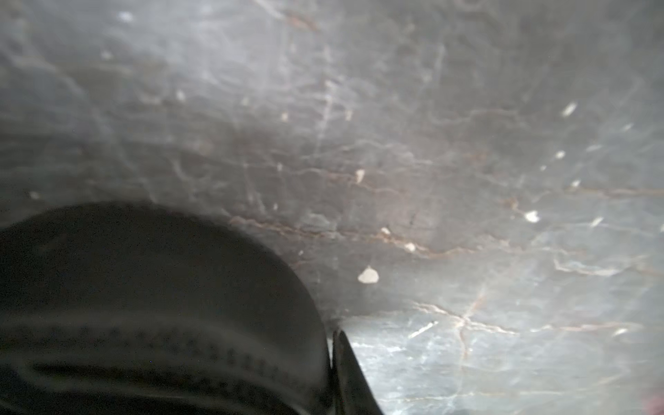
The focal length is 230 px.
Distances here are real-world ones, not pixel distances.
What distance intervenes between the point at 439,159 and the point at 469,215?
0.076 feet

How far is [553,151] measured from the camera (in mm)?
64

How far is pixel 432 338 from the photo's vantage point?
10.7 centimetres

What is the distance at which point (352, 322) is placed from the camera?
94 millimetres

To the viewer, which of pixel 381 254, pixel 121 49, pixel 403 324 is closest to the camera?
pixel 121 49

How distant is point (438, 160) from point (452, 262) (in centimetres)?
4.0

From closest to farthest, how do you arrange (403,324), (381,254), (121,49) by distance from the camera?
(121,49)
(381,254)
(403,324)

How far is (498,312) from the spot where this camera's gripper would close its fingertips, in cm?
7.8

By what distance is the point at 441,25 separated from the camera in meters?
0.046

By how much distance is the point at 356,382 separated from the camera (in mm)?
66

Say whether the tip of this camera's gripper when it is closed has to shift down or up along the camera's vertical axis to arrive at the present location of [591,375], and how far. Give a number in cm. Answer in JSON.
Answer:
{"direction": "down", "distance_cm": 5.2}

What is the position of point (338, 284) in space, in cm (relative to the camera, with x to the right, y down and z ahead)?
(0.6, 2.5, 8.1)

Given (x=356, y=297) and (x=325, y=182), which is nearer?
(x=325, y=182)

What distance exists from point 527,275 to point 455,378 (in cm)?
7.9

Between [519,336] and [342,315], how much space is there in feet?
0.314

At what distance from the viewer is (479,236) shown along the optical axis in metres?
0.077

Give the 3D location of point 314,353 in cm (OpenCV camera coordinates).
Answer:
(-0.2, 4.1, 7.0)

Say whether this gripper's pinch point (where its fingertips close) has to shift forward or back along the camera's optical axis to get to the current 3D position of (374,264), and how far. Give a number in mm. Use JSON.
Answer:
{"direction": "back", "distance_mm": 17}

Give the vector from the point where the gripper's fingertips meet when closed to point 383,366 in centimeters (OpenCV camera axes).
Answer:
(3.0, 2.3, 2.1)

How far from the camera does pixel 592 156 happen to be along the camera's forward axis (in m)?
0.066

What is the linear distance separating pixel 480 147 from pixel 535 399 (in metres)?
0.209

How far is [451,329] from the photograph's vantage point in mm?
105

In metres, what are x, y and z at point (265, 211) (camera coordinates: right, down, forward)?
(-0.016, 0.001, 0.063)

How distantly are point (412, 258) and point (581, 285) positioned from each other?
0.274 feet

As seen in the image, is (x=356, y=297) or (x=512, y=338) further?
(x=512, y=338)

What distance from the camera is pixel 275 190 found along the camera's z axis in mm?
60

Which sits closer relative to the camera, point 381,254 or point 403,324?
point 381,254
